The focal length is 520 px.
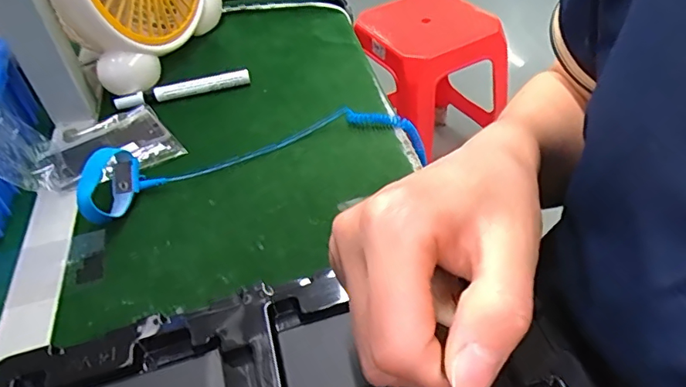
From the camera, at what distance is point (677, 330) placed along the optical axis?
17.4cm

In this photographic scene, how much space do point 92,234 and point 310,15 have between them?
0.395 meters

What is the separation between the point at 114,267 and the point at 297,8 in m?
0.435

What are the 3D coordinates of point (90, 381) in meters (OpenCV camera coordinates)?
(-0.124, 0.092, 0.255)

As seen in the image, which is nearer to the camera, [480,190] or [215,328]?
[480,190]

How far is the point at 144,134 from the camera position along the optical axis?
19.89 inches

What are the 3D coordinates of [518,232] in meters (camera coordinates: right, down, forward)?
(0.060, 0.013, 0.178)

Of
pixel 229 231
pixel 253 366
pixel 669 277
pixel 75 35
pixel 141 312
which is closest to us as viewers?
pixel 669 277

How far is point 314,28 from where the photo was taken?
0.650 m

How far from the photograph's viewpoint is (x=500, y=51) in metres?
1.263

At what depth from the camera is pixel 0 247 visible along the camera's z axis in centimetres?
42.1

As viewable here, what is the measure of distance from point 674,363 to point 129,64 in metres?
0.538

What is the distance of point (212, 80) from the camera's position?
0.554m

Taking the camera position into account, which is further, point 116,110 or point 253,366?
point 116,110

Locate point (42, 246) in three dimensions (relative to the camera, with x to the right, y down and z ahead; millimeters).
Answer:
(-242, 43, 416)

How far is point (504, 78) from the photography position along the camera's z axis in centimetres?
134.2

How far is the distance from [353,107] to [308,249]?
0.188m

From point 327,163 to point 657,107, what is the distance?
0.309m

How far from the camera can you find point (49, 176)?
0.448m

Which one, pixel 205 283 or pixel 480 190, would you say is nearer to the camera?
pixel 480 190

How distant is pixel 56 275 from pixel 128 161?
0.110 meters

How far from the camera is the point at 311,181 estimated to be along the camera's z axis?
451mm

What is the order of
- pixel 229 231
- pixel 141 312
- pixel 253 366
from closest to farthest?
pixel 253 366
pixel 141 312
pixel 229 231
